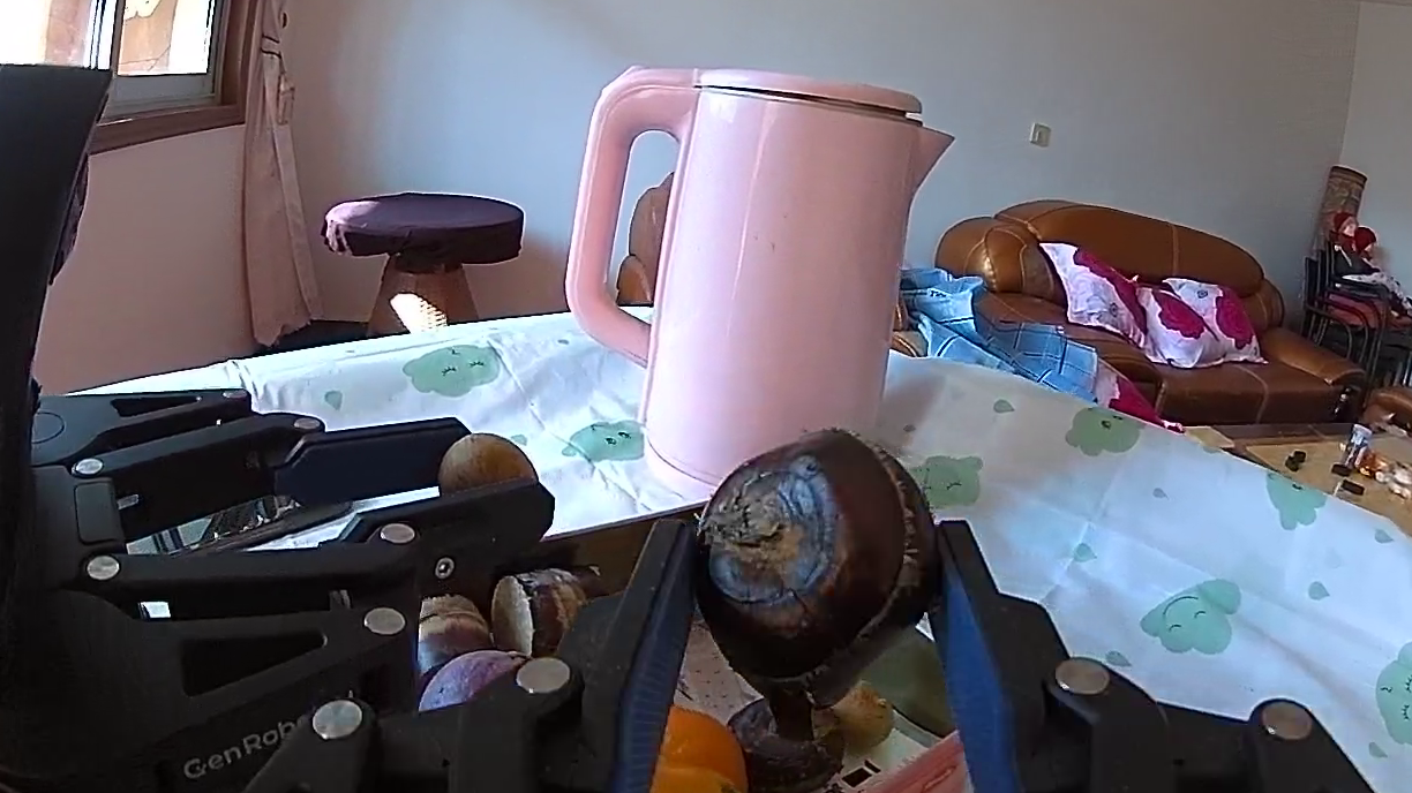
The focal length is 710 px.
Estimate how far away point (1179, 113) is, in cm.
294.9
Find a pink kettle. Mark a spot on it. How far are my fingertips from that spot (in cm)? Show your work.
Where the fingertips would meet: at (811, 552), depth ≈ 12.9 cm
Pink kettle: at (761, 346), depth ≈ 35.2 cm
Ahead = object depth − fingertip depth = 35.2 − 12.9 = 22.3 cm
Right of the fingertips ≈ -2.3 cm
Down from the fingertips ≈ -4.2 cm
Distance = √(ahead² + right² + down²) = √(22.3² + (-2.3)² + (-4.2)²) = 22.8 cm
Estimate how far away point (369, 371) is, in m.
0.379
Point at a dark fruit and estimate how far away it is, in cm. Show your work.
Pixel: (819, 549)
Opposite edges: (721, 649), (903, 468)
Span in the image = √((903 − 721)² + (649 − 468)²) = 257 px
True span ≈ 4.1 cm
Depth = focal length × true span ÷ span in the image = 710 × 4.1 ÷ 257 = 11.3 cm
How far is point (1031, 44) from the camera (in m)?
2.618
